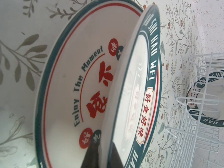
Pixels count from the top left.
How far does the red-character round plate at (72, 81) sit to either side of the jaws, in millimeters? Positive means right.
-23

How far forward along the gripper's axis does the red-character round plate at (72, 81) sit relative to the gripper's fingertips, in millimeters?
43

